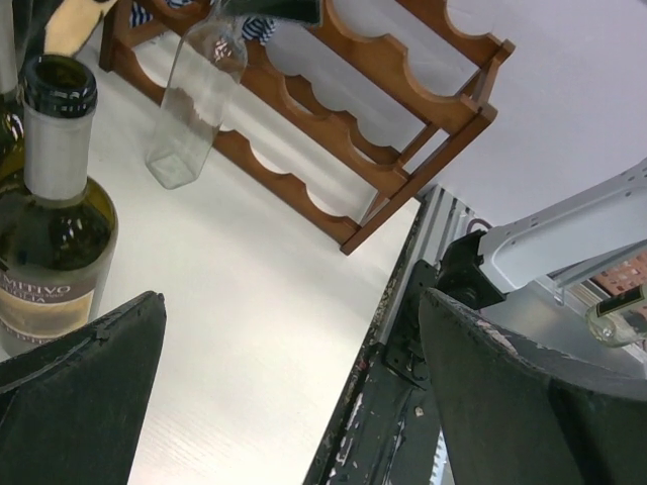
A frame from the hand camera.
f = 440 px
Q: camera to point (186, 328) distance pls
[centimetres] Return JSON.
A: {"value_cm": 44.5}
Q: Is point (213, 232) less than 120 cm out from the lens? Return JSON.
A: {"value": true}
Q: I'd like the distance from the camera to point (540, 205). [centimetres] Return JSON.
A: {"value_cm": 79.9}
